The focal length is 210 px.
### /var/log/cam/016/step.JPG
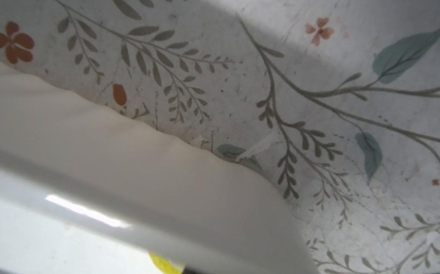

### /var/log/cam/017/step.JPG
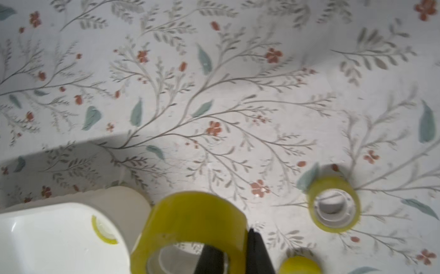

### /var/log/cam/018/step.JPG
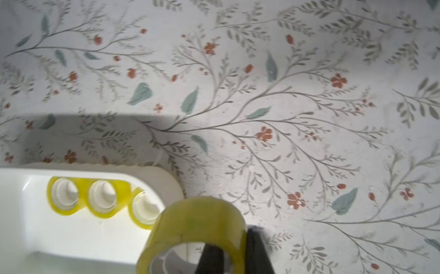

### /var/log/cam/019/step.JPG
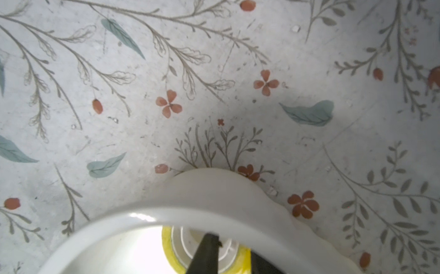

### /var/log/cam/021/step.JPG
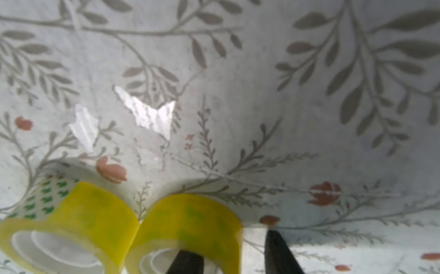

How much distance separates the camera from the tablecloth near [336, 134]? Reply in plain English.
I'd estimate 63 millimetres.

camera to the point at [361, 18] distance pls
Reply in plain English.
The point at [361, 18] sits about 46 millimetres away.

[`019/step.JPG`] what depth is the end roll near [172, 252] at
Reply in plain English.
131 millimetres.

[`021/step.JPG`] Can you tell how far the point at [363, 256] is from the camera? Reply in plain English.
The point at [363, 256] sits about 94 millimetres away.

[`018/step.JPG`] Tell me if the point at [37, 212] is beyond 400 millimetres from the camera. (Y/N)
N.

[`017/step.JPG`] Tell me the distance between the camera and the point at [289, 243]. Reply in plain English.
That's 228 millimetres.

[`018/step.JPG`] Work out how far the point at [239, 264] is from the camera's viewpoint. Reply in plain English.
83 millimetres from the camera.

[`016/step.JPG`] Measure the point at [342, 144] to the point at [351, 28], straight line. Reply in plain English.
Close to 49 millimetres.

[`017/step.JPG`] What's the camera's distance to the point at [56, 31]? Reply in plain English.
Close to 255 millimetres.

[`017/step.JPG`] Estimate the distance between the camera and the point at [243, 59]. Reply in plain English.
About 204 millimetres from the camera.

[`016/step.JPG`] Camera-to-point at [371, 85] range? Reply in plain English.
The camera is 89 millimetres from the point at [371, 85].

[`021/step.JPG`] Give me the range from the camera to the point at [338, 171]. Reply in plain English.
It's 71 millimetres away.

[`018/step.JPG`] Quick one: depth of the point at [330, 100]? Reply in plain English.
It's about 209 millimetres away.

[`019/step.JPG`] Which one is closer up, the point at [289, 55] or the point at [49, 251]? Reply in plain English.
That's the point at [289, 55].

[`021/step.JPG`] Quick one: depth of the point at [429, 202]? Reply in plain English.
72 millimetres, roughly.

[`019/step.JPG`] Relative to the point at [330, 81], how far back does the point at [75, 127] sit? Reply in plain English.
Roughly 25 millimetres farther from the camera.

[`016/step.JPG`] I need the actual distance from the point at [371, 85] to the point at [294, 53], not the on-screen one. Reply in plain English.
My estimate is 38 millimetres.

